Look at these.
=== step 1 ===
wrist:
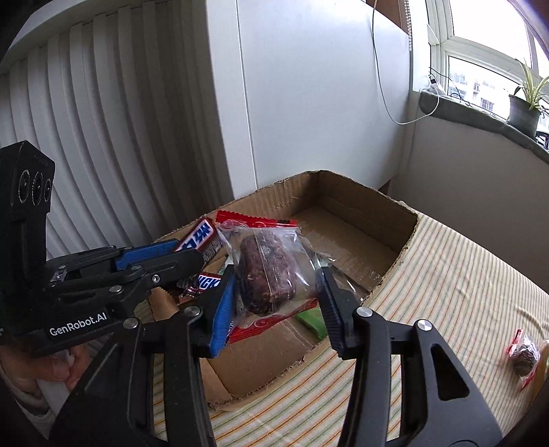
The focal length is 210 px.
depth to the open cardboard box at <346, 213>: 27.7 centimetres
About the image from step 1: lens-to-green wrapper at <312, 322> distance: 17.3 centimetres
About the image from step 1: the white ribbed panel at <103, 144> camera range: 22.0 centimetres
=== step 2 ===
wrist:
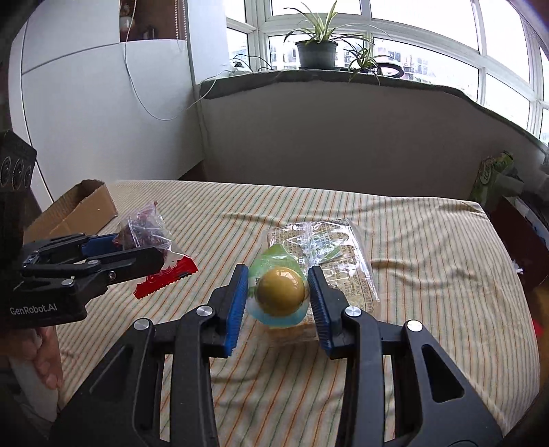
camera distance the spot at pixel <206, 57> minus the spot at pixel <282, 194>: 34.5 centimetres
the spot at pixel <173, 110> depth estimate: 59.3 centimetres
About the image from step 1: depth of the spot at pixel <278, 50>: 19.7 centimetres
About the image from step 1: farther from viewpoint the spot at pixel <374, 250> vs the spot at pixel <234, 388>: the spot at pixel <374, 250>
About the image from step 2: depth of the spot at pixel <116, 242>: 13.6 centimetres
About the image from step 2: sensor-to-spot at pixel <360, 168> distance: 64.6 centimetres
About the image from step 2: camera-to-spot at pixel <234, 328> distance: 6.9 centimetres
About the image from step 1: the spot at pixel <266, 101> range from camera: 22.4 centimetres
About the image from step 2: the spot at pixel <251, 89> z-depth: 60.1 centimetres
